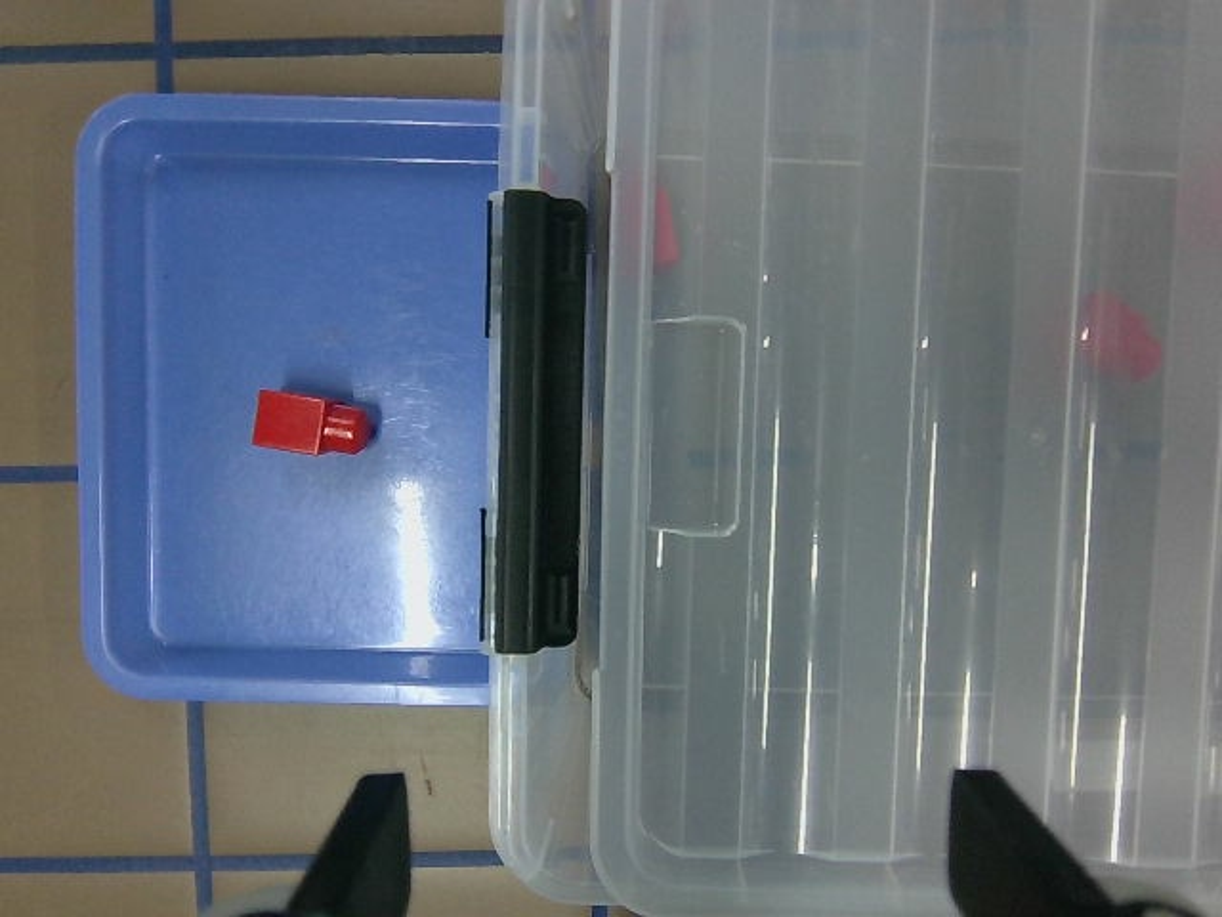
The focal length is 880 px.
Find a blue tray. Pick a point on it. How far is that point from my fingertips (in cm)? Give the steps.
Where the fingertips would meet: pixel (684, 779), depth ≈ 16.0 cm
Blue tray: pixel (273, 243), depth ≈ 50.6 cm
Ahead = object depth - fingertip depth = 50.6 - 16.0 = 34.6 cm
Right of the fingertips ≈ -21.0 cm
Down from the fingertips ≈ -18.1 cm
Straight-line distance = √(ahead² + right² + down²) = √(34.6² + (-21.0)² + (-18.1)²) = 44.3 cm
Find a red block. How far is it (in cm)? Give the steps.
Pixel: (308, 425)
Edges: (256, 416), (369, 435)
Span in the image = √((369 - 256)² + (435 - 416)²) = 115 px
Physical span ≈ 6.0 cm
Depth = focal length · physical span / span in the image = 880 · 6.0 / 115 = 45.9 cm
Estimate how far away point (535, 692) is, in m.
0.354
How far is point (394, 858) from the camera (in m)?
0.135
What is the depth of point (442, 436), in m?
0.513
